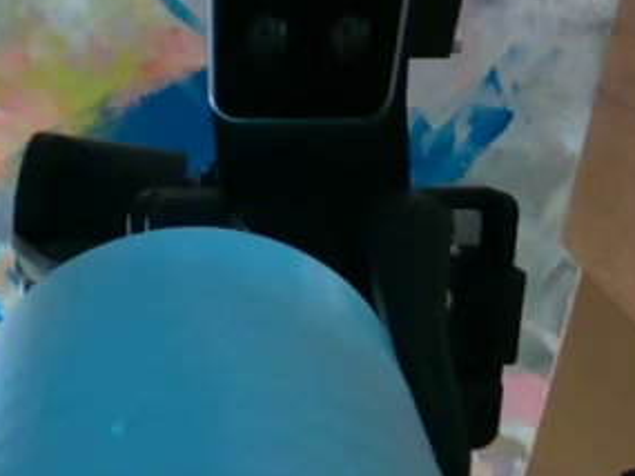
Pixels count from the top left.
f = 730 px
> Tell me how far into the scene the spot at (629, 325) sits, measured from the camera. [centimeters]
87.4 centimeters from the camera.
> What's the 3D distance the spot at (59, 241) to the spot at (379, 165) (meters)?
Just about 0.118 meters.
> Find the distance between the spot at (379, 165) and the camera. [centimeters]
I'd say 18.3 centimeters.
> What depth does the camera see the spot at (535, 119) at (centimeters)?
The depth is 91.2 centimeters.
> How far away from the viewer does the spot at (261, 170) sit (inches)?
7.0 inches from the camera.
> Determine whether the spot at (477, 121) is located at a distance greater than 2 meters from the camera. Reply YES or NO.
NO
